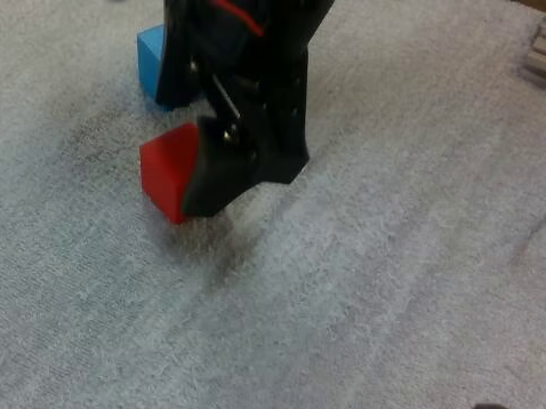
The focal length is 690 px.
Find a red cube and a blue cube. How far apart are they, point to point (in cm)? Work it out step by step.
Red cube: at (170, 171), depth ≈ 39.6 cm
Blue cube: at (149, 58), depth ≈ 46.8 cm
Difference across the image ≈ 8.9 cm
Depth difference = 46.8 - 39.6 = 7.2 cm
Total distance = √(difference across the image² + depth difference²) = √(8.9² + 7.2²) = 11.4 cm
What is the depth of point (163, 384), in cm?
37.2
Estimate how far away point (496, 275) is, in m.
0.410
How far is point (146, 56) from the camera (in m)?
0.468
